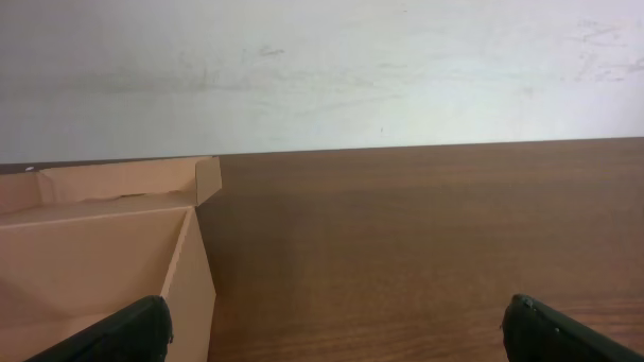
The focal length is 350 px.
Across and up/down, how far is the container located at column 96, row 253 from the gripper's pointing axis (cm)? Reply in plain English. Aligning the claw with the container located at column 96, row 253 in gripper coordinates takes 20.0cm to the left and 9.8cm down.
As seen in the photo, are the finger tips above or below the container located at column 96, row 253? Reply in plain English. In the photo, the finger tips are below the container located at column 96, row 253.
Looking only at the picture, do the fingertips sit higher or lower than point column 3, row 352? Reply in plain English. In the picture, the fingertips appear higher than point column 3, row 352.
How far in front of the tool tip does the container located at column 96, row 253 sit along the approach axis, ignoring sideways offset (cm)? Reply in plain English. Along the gripper's pointing direction, the container located at column 96, row 253 lies ahead of the fingertips by 15.7cm.
